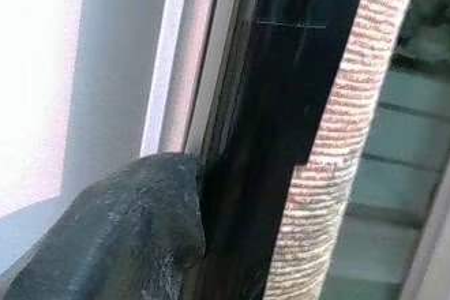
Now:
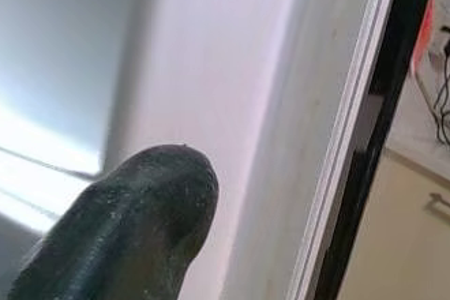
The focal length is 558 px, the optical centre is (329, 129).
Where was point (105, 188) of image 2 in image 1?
on the gripper
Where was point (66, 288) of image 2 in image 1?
on the gripper
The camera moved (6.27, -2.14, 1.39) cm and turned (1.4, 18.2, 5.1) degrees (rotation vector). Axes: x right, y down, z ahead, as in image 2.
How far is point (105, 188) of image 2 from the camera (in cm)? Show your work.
Same point in image 1: it moves with the camera, so can't triangulate
Depth by eye ≈ 7.5 cm
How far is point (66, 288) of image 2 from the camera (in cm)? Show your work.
Same point in image 1: it moves with the camera, so can't triangulate
Depth by eye ≈ 5.9 cm
